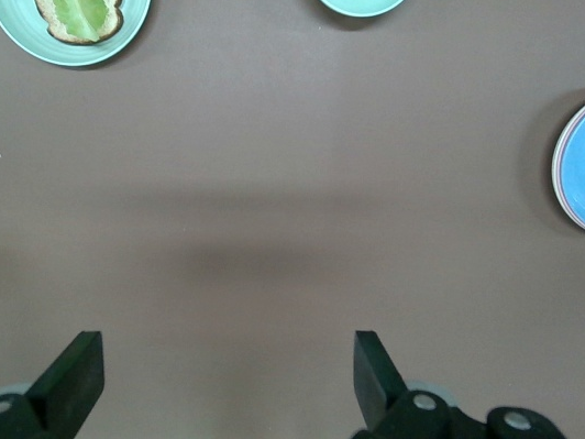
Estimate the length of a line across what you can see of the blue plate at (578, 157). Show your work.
Actual size: about 14.5 cm
Edge pixels: (578, 111), (578, 225)
Size in the image = 225 - 111 = 114 px
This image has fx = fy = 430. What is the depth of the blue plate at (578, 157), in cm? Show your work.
Distance = focal length * actual size / size in the image = 430 * 14.5 / 114 = 54.7 cm
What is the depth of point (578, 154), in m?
0.539
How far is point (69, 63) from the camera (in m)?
0.515
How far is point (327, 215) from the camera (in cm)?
56.8
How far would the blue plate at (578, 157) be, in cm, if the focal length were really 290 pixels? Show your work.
Distance = focal length * actual size / size in the image = 290 * 14.5 / 114 = 36.9 cm
